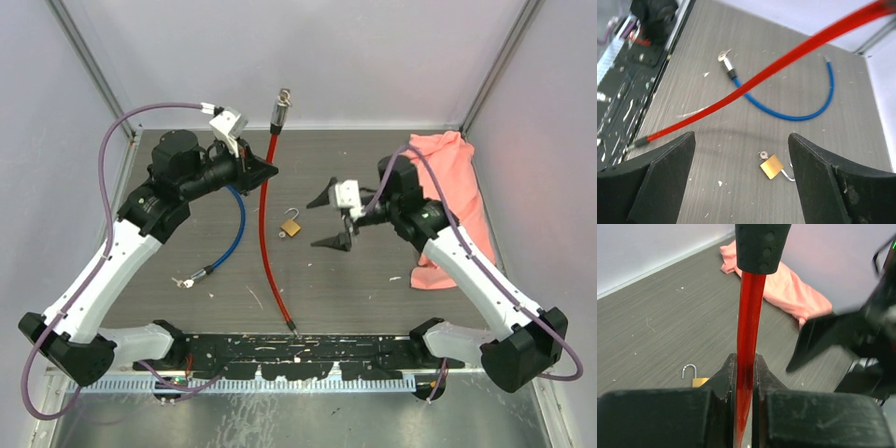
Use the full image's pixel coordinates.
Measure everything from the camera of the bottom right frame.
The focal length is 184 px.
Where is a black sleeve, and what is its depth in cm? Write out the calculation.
Position in the image: (761, 247)
Endpoints: (736, 249), (783, 249)
Apparent size = 783 - 736 = 47 px
Actual size: about 2.0 cm
Distance from the camera = focal length * actual size / apparent size = 184 * 2.0 / 47 = 7.8 cm
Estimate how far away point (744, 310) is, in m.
0.10
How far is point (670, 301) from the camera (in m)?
0.58
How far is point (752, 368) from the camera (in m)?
0.12
